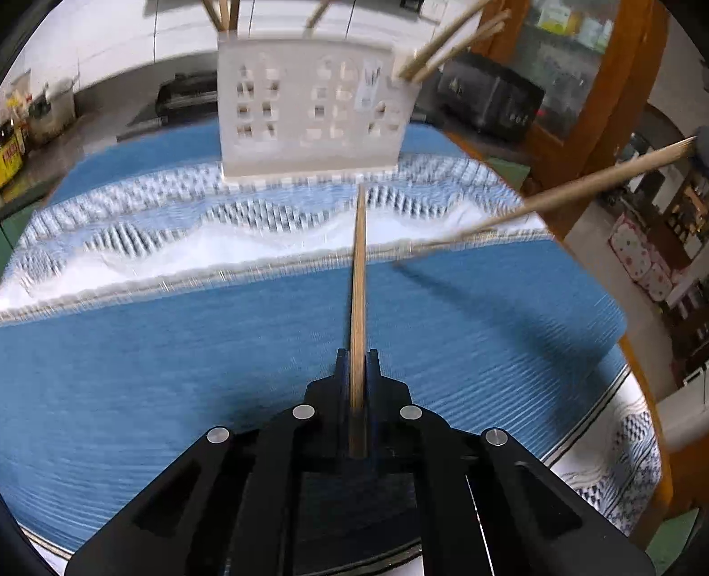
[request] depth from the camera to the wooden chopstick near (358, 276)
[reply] 176 mm
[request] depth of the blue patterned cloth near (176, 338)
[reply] 137 mm
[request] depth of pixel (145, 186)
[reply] 216 mm
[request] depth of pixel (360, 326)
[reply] 148 mm
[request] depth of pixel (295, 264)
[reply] 186 mm
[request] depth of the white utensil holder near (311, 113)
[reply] 205 mm
